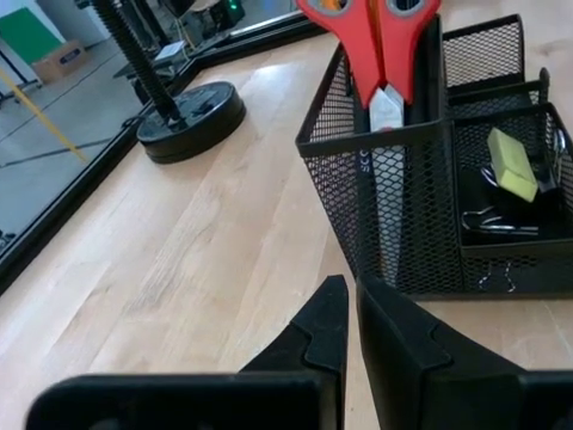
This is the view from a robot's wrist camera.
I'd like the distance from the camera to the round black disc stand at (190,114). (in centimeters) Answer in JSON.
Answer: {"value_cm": 43.0}
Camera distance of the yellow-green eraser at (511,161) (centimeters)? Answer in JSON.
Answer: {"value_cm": 19.0}
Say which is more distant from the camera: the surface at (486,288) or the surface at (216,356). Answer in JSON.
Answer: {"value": "surface at (216,356)"}
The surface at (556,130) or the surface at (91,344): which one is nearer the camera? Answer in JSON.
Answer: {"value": "surface at (556,130)"}
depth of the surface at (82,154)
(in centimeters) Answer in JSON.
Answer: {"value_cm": 325.9}
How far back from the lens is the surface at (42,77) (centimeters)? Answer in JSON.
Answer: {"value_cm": 530.2}
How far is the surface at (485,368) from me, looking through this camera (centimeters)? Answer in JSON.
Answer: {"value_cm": 5.5}
